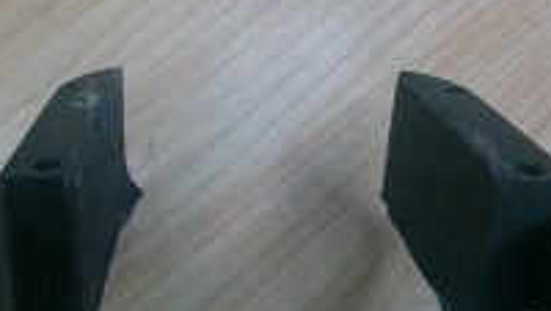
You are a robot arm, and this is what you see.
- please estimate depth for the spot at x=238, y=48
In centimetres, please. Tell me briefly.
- Roughly 13.0 cm from the viewpoint.
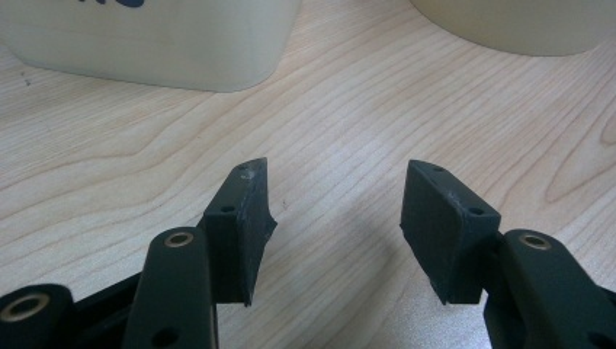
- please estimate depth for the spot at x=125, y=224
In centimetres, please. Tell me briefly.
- Roughly 11.4 cm from the viewpoint.
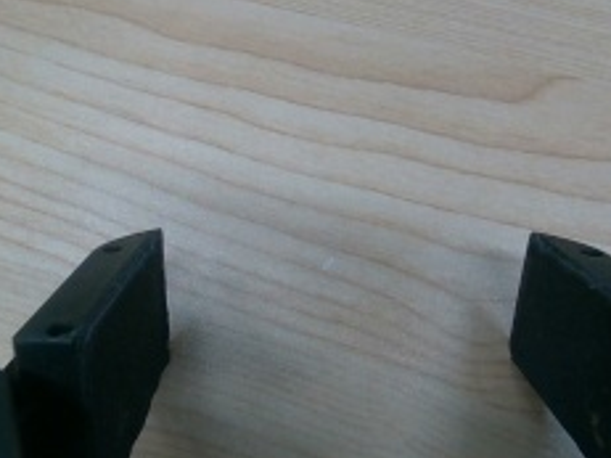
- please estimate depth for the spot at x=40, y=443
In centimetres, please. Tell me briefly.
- Roughly 6.5 cm from the viewpoint.
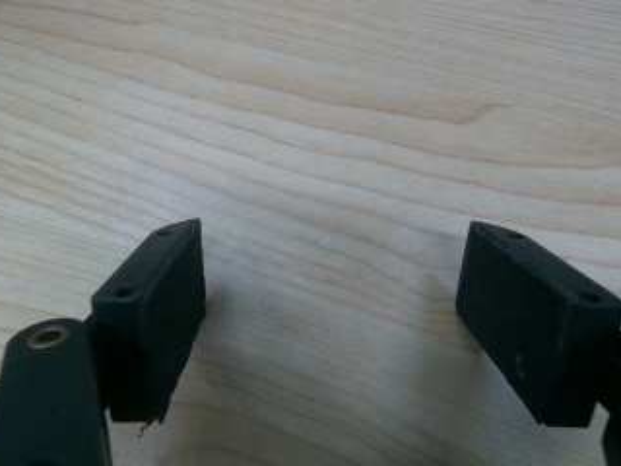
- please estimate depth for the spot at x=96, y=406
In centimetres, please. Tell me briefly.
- Roughly 5.0 cm from the viewpoint.
